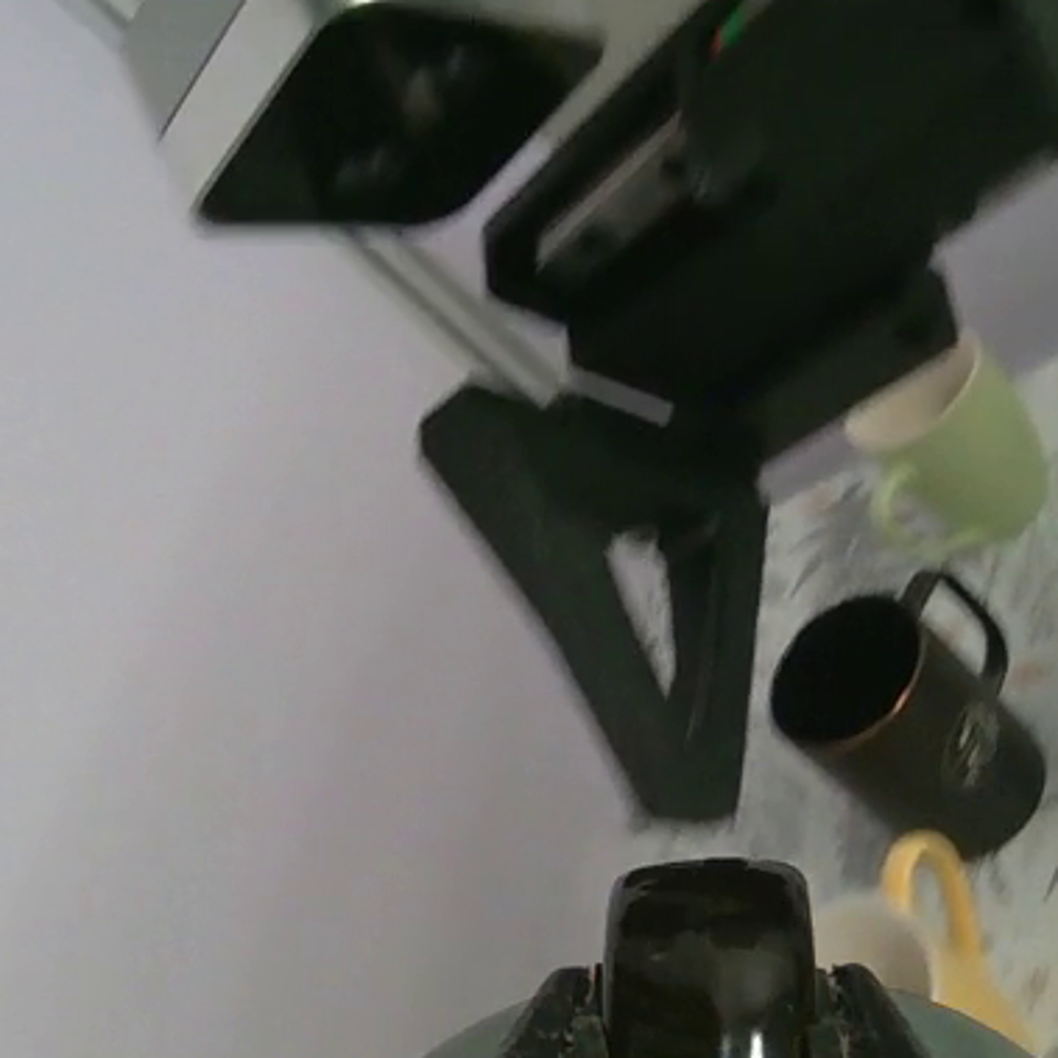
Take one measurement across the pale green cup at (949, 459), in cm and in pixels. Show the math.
True span ≈ 9.7 cm
Opposite edges: (873, 503), (1028, 414)
Span in the image = √((1028 − 873)² + (503 − 414)²) = 179 px
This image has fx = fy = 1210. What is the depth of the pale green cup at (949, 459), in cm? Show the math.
Distance from the camera = focal length × true span / span in the image = 1210 × 9.7 / 179 = 65.6 cm
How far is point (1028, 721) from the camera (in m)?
0.59
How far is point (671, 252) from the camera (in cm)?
18.9
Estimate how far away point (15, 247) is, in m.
0.56
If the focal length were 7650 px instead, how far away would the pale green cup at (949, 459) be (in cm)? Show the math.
Distance from the camera = focal length × true span / span in the image = 7650 × 9.7 / 179 = 414.6 cm
